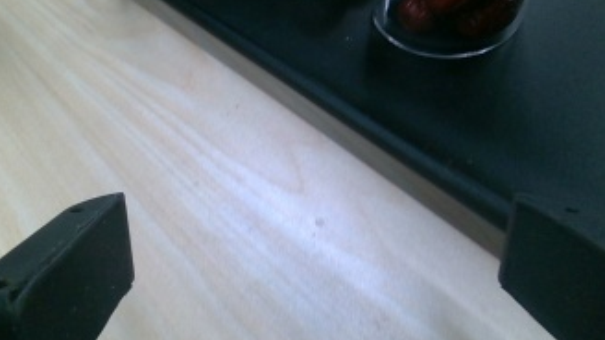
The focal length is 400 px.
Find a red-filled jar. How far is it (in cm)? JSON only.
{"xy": [450, 8], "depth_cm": 15.1}
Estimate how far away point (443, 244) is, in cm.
13.5
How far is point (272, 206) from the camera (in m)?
0.152
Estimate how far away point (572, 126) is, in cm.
14.3
